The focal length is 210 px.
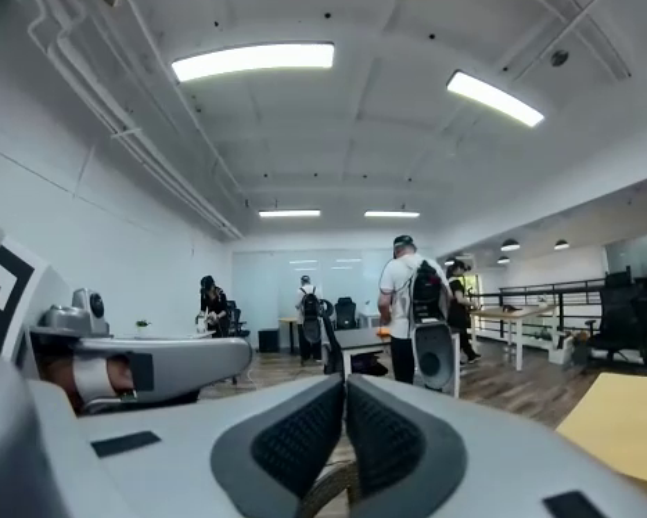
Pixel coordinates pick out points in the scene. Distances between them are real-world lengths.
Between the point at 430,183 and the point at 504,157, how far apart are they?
1.924m

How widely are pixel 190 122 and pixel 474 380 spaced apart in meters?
5.365

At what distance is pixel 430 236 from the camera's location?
549.5cm

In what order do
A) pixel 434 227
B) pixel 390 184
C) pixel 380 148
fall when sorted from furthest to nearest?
pixel 434 227
pixel 390 184
pixel 380 148

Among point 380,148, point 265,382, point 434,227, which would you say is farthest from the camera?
point 434,227

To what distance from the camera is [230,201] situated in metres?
4.599

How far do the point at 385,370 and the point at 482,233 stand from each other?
3662 mm

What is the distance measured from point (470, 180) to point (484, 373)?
3940mm

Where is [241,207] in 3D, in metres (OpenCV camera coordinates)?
(-2.100, -1.333, 5.210)

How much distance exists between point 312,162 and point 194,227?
8.753ft

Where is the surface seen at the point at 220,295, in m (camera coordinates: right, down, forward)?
(-1.517, 0.522, 2.936)

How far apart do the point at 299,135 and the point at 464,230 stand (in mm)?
4020

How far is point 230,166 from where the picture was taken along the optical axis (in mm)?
3987

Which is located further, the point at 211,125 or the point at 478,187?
the point at 478,187

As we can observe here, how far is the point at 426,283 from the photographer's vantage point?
54.16 inches

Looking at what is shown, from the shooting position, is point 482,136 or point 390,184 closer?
point 482,136

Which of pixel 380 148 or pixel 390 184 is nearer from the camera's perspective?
pixel 380 148

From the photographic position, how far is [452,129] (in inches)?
110.48

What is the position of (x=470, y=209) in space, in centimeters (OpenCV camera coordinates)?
(323.6, -115.3, 394.4)

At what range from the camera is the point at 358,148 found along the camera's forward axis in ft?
11.753

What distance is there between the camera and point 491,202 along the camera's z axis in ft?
10.875

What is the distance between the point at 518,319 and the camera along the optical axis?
6.161ft

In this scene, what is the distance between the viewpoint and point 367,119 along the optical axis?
287.4 centimetres
